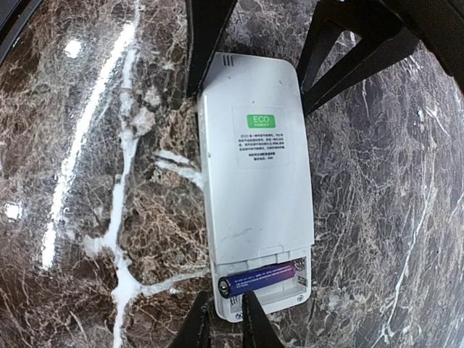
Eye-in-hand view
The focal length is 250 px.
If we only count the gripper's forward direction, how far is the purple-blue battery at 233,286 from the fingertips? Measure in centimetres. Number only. 0.8
